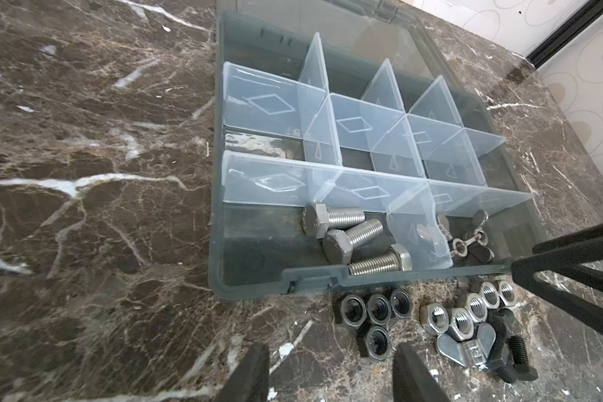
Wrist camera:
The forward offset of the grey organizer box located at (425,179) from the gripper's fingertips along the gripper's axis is 0.129 metres.
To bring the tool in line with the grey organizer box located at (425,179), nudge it right.
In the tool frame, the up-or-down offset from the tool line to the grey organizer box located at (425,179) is 0.013 metres up.
